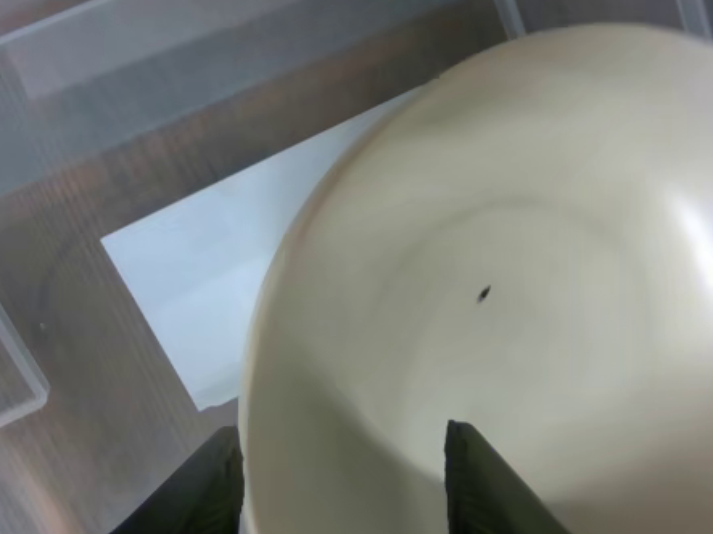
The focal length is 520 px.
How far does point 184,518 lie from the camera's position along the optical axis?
0.063 meters

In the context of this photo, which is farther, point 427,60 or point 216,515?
point 427,60

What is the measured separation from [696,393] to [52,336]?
0.750ft

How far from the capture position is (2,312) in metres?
0.170

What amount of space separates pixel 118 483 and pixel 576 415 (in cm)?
17.0

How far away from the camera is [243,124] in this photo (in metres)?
0.181

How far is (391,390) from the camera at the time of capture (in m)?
0.179

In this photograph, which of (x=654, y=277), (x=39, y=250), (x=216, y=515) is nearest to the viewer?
(x=216, y=515)

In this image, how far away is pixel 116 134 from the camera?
0.172 meters

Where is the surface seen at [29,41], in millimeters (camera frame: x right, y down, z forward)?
(-106, -73, 163)

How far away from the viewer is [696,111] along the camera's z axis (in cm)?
16.3

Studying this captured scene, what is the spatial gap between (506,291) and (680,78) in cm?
8.2

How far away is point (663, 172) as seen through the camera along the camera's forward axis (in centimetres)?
17.8

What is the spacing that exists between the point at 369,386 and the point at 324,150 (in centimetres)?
8.4

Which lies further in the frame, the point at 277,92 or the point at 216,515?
the point at 277,92

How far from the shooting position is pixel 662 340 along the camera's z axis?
0.643 ft

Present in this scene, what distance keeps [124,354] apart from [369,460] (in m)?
0.093

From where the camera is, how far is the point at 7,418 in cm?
17.5

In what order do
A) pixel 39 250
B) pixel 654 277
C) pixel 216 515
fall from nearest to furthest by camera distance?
1. pixel 216 515
2. pixel 39 250
3. pixel 654 277

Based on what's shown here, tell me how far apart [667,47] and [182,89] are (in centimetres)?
14.8

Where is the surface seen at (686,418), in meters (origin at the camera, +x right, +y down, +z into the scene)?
(0.118, 0.054, 0.191)

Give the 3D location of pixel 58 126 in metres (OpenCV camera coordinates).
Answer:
(-0.099, -0.047, 0.168)

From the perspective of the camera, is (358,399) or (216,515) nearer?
(216,515)
